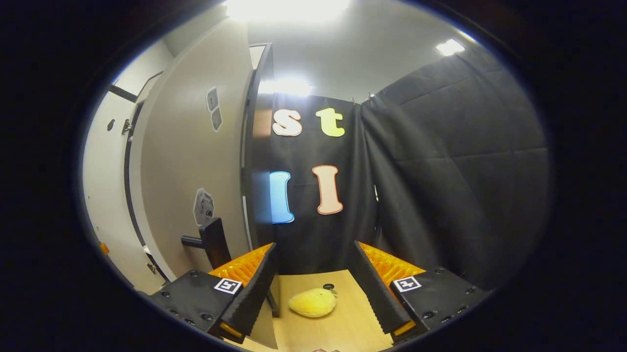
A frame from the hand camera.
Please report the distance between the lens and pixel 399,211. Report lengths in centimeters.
73.0 cm
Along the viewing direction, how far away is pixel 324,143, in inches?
38.7 in
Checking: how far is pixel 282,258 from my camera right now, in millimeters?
768 mm
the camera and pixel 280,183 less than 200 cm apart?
Yes
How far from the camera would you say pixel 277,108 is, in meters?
0.917 m
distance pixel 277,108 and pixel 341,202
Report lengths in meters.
0.796 m
